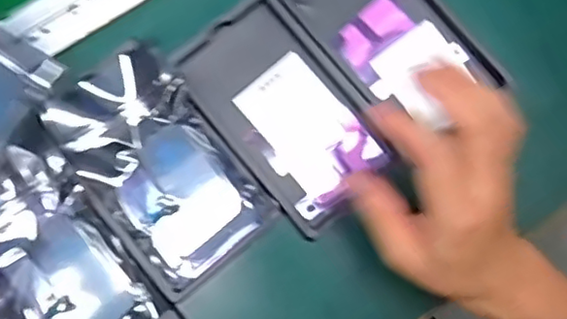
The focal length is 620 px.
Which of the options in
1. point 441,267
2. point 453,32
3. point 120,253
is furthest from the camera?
point 453,32

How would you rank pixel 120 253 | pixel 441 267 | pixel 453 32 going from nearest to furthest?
1. pixel 441 267
2. pixel 120 253
3. pixel 453 32

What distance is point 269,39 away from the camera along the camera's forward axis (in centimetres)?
44.2

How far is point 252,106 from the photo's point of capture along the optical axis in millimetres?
438

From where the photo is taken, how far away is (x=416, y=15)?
0.453 meters

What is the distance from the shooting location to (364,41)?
447 mm

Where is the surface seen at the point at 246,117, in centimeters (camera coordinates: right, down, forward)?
(-2.7, -3.0, 43.6)

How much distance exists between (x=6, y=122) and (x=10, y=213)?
0.084 metres

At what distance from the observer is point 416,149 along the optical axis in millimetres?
331

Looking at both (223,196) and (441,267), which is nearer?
(441,267)

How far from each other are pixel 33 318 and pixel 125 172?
0.360ft

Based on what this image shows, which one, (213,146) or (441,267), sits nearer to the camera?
(441,267)

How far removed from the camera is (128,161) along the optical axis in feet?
1.383

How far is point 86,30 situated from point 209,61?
9.2 cm

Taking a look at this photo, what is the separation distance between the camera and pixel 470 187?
13.09 inches

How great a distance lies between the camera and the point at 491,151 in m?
0.327

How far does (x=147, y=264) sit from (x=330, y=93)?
0.171 meters

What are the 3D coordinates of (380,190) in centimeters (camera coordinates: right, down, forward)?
(5.5, 1.7, 35.9)

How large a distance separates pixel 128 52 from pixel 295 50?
0.117 m

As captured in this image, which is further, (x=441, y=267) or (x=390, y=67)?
(x=390, y=67)

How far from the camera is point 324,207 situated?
0.426 meters

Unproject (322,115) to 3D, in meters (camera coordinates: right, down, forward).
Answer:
(0.028, -0.032, 0.442)

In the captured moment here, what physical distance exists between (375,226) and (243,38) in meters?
0.167
